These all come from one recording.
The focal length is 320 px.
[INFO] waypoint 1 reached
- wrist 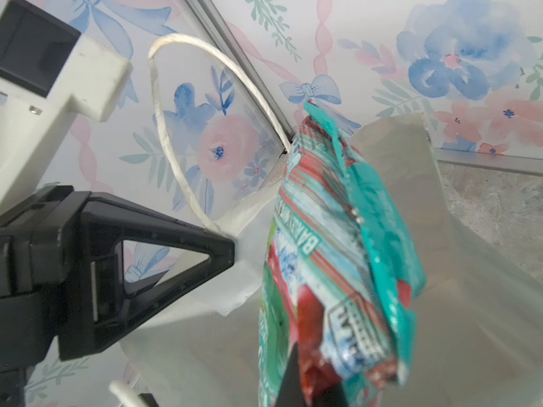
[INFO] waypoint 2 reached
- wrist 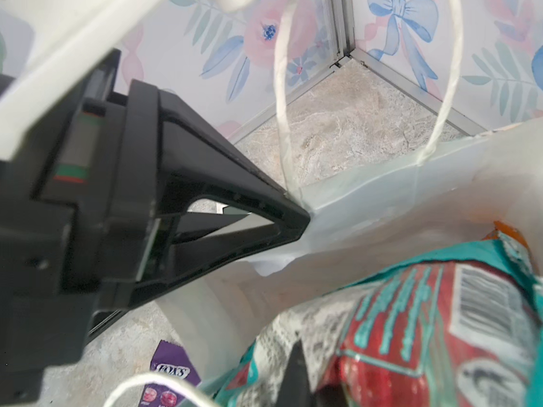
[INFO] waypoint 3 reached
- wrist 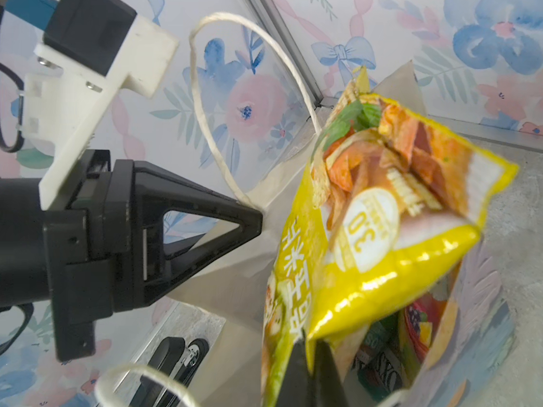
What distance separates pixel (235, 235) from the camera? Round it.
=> 21 centimeters.
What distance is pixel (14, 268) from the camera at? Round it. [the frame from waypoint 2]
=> 7 centimeters.
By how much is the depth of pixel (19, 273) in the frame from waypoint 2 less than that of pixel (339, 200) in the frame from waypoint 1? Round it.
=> 2 centimeters.
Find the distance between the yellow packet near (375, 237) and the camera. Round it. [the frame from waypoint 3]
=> 8 centimeters.
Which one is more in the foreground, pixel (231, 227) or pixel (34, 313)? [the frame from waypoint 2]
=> Pixel (34, 313).
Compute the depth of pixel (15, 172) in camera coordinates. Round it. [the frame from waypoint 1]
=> 15 centimeters.
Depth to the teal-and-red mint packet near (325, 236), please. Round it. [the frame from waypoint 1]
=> 9 centimeters.
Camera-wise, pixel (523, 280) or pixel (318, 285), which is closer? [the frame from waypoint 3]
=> Pixel (318, 285).
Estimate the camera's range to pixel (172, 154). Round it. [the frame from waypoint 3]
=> 58 centimeters.
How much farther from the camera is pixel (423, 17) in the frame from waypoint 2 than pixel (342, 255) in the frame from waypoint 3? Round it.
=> 33 centimeters.
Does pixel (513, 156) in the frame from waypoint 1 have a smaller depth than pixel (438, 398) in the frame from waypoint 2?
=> No.
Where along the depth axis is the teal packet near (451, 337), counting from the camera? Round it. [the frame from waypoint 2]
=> 7 centimeters.
